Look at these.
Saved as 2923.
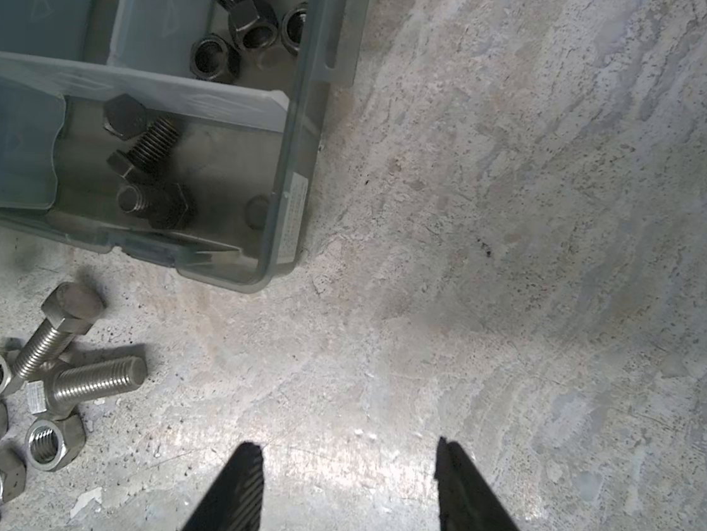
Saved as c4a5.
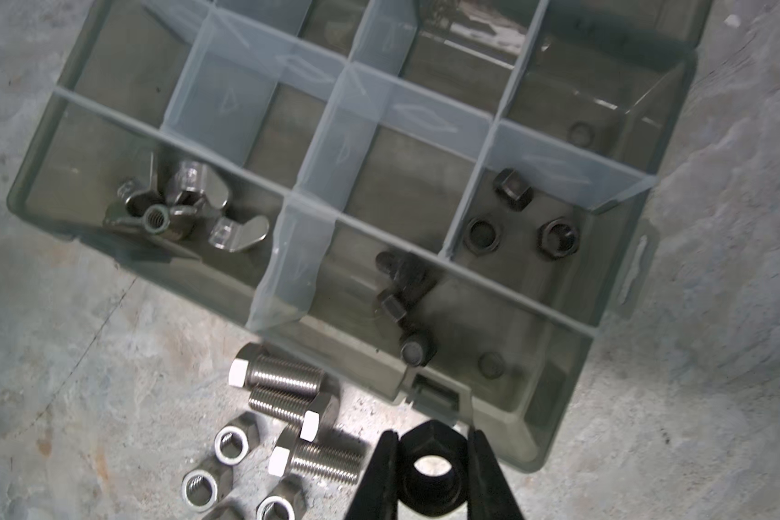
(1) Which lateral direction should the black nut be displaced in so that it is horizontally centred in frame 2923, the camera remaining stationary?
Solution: Right.
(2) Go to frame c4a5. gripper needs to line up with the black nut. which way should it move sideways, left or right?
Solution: Right.
